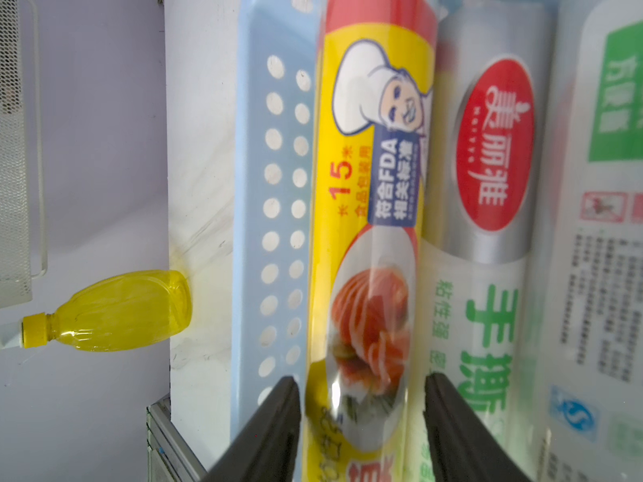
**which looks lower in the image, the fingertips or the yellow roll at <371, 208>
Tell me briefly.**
The fingertips are lower in the image.

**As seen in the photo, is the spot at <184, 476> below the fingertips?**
Yes.

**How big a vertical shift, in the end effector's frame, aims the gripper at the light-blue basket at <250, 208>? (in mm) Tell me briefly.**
You need 44mm up.

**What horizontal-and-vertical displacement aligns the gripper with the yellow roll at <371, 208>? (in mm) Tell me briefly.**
Go 3mm to the right and 59mm up.

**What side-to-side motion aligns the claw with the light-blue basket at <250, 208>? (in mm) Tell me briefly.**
50mm to the left.

